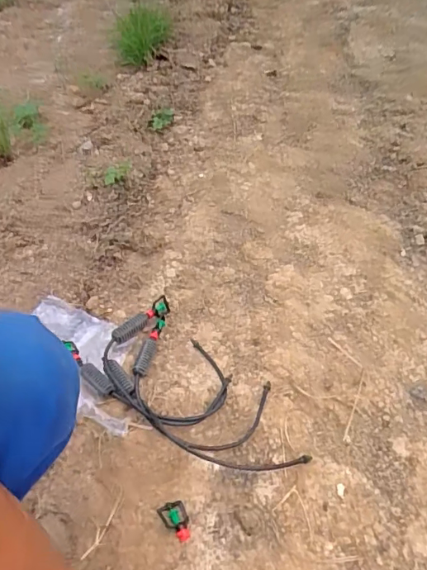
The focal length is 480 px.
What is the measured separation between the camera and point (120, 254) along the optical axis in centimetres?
95.5

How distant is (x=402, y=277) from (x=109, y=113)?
34.42 inches

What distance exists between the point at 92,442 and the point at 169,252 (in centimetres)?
41.9

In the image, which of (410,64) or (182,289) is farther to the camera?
(410,64)

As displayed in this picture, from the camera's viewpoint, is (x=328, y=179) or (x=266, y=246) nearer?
(x=266, y=246)

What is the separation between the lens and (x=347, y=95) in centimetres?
156.5

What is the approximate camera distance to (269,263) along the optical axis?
3.127 ft

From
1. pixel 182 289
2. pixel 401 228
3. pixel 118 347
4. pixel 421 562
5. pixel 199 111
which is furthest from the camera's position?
pixel 199 111

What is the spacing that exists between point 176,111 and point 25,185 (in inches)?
18.87

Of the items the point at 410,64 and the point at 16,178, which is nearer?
the point at 16,178

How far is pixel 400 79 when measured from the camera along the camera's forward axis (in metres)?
1.598

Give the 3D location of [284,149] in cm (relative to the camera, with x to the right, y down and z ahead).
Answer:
(18.7, -35.9, 126.1)

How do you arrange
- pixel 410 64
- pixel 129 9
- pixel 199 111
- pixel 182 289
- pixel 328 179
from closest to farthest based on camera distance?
pixel 182 289 < pixel 328 179 < pixel 199 111 < pixel 410 64 < pixel 129 9

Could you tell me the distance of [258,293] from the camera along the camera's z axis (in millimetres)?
896

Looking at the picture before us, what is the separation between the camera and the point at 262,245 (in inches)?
39.06

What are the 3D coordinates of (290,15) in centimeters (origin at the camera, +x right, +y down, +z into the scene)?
(34.0, -119.3, 209.9)

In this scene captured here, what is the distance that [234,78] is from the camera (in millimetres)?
1585

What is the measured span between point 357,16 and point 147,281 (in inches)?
71.00

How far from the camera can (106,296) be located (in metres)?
0.890

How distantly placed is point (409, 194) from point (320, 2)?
60.91 inches

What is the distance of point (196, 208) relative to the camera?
107.2 cm

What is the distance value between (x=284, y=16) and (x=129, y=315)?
182.2 cm

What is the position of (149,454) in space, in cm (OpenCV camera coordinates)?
(-9.0, 23.6, 67.4)
